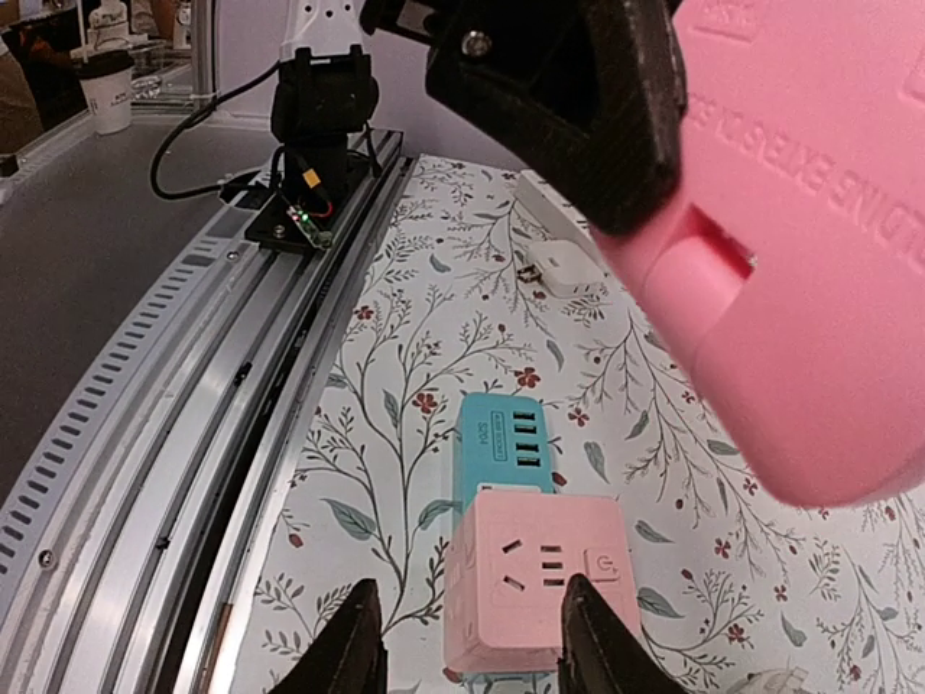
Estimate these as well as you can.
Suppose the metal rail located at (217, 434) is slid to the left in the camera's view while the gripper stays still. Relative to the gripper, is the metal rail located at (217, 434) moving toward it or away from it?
Away from it

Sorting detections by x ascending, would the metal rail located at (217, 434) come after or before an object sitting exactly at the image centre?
Before

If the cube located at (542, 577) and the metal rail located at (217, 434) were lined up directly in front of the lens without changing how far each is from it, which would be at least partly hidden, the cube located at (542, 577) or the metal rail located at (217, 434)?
The metal rail

